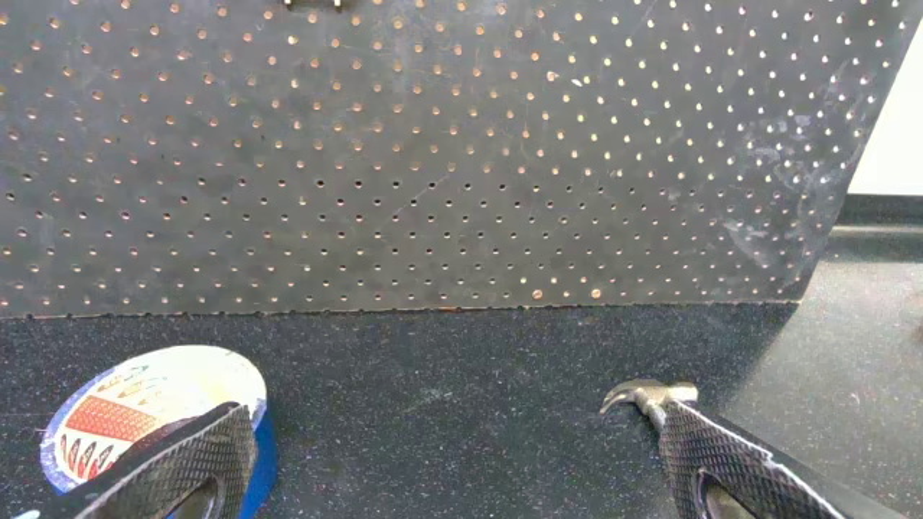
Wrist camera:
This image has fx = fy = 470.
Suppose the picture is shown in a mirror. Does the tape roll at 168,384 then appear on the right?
yes
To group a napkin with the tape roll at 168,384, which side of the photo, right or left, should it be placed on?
left
